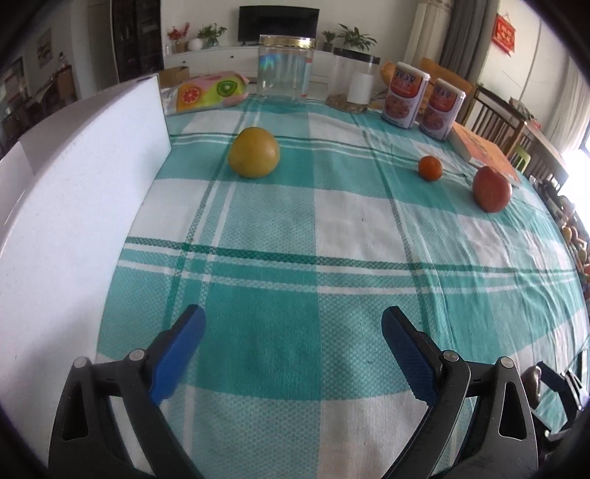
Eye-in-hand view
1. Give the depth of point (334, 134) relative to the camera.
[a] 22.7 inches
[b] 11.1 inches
[b] 11.1 inches
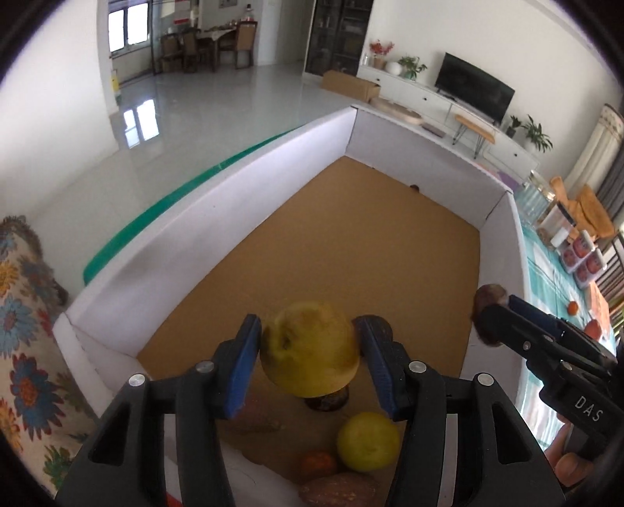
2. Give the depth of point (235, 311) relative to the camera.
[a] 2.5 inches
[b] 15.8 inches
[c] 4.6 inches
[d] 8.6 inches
[d] 8.6 inches
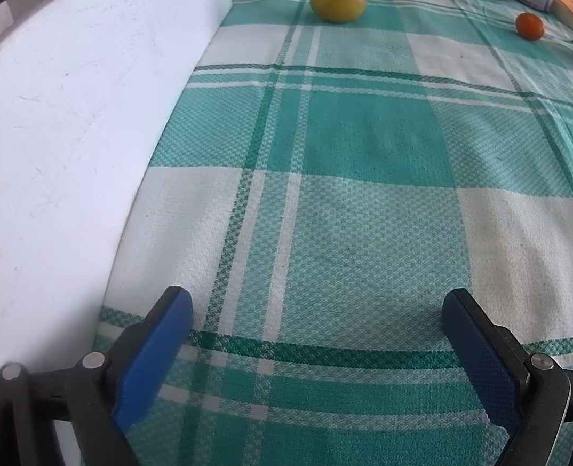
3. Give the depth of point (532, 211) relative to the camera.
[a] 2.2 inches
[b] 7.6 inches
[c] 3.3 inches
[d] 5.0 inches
[d] 5.0 inches
